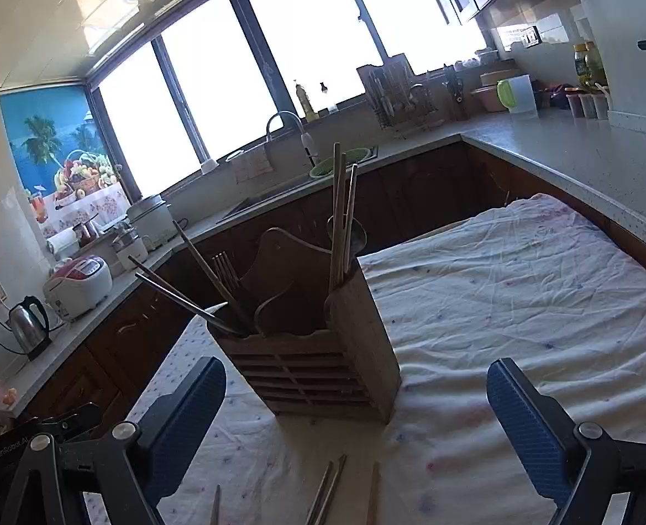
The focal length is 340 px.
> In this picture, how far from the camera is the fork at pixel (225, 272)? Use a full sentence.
The fork at pixel (225, 272) has a depth from the camera of 351 millimeters.
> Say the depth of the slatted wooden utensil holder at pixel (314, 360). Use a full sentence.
The slatted wooden utensil holder at pixel (314, 360) lies at roughly 275 millimeters from the camera.
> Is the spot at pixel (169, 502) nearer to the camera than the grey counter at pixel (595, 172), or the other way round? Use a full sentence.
Out of the grey counter at pixel (595, 172) and the spot at pixel (169, 502), closest to the camera is the spot at pixel (169, 502).
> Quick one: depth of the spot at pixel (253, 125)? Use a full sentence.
The depth of the spot at pixel (253, 125) is 2024 millimeters.
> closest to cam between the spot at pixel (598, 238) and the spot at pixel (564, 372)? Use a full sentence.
Comparing the spot at pixel (598, 238) with the spot at pixel (564, 372), the nearer to the camera is the spot at pixel (564, 372).
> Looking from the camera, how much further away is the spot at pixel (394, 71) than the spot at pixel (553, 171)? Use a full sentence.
The camera's distance to the spot at pixel (394, 71) is greater than its distance to the spot at pixel (553, 171) by 934 millimeters.
